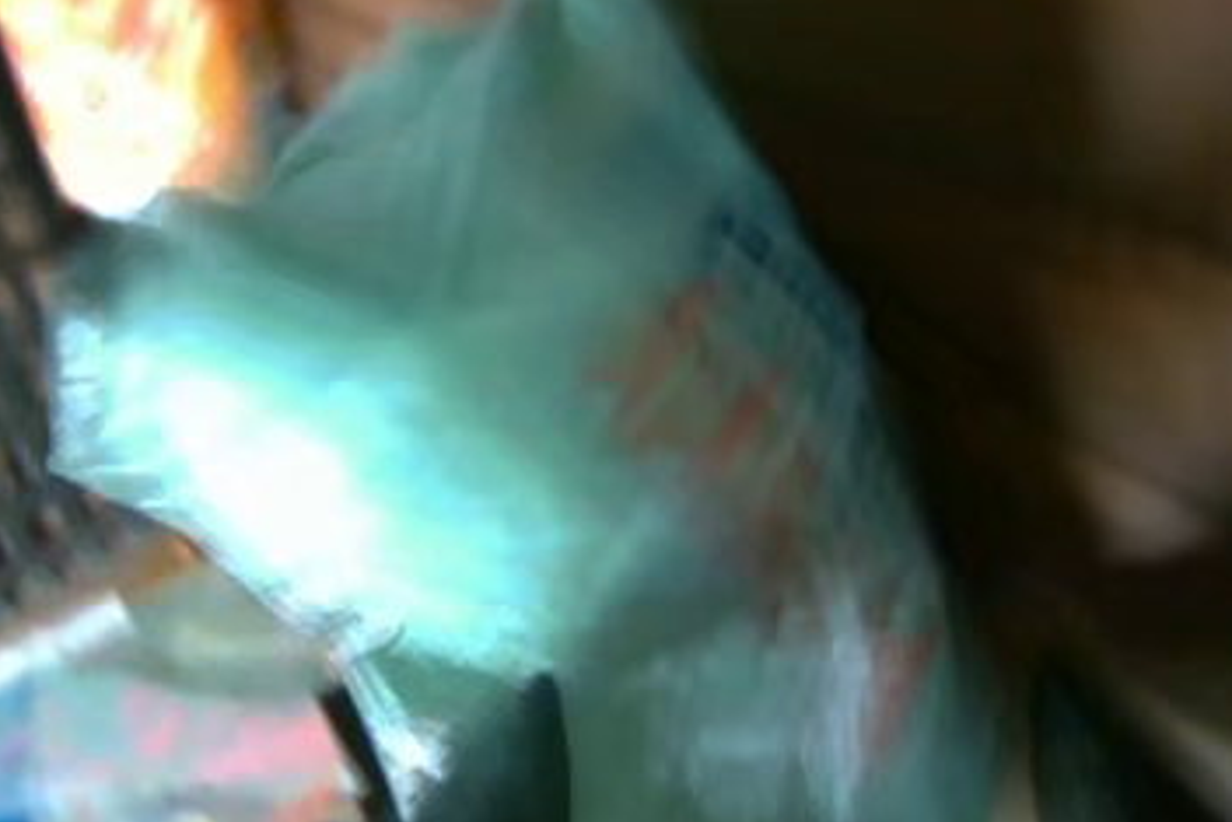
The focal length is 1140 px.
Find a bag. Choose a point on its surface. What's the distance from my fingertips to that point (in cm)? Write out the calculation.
Where the fingertips would meet: pixel (764, 750), depth ≈ 9.5 cm
Bag: pixel (470, 376), depth ≈ 9.1 cm
Ahead = object depth − fingertip depth = 9.1 − 9.5 = -0.4 cm
Right of the fingertips ≈ -2.3 cm
Down from the fingertips ≈ -3.1 cm
Distance = √(ahead² + right² + down²) = √((-0.4)² + (-2.3)² + (-3.1)²) = 3.9 cm
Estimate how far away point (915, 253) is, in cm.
9.7
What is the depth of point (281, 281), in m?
0.092
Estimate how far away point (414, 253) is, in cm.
9.3
